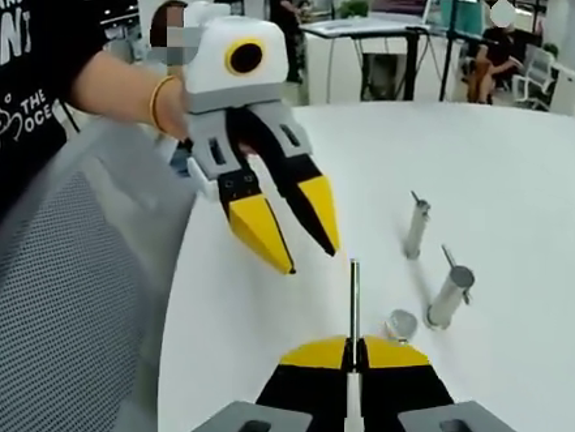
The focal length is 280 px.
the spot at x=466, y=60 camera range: 170.5 cm
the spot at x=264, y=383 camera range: 18.0 cm
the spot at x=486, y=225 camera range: 25.4 cm
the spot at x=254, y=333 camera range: 21.2 cm
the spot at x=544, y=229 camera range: 23.0 cm
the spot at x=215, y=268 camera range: 26.8 cm
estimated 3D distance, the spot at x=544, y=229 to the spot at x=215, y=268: 38.8 cm
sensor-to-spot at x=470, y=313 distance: 18.7 cm
